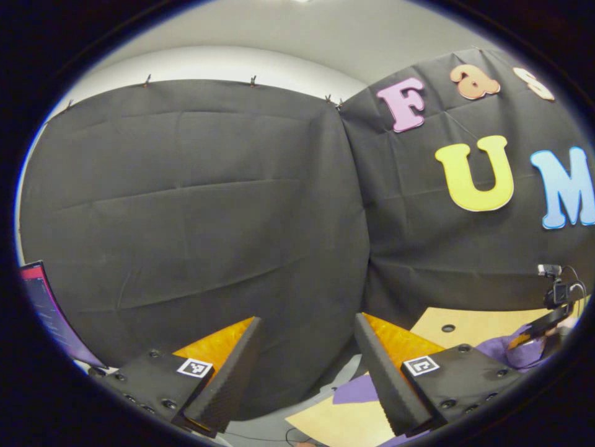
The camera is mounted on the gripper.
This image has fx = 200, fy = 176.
Operator: In this picture, how far from the camera is pixel x=403, y=270? A rough figure will do. Write numbers in words.
Robot: one hundred two centimetres
Operator: Depth to pixel x=327, y=298, please. A rough figure will do. Write numbers in words.
Robot: one hundred one centimetres
Operator: Is pixel x=261, y=105 out past 40 centimetres from the camera? (Y/N)
Robot: Y
Operator: What is the range offset of pixel x=243, y=100 behind pixel x=223, y=318? A rough figure will do. Write numbers in words.
Robot: eighteen centimetres
Operator: Which is the closer of the two, pixel x=374, y=289 or pixel x=392, y=182?
Robot: pixel x=392, y=182
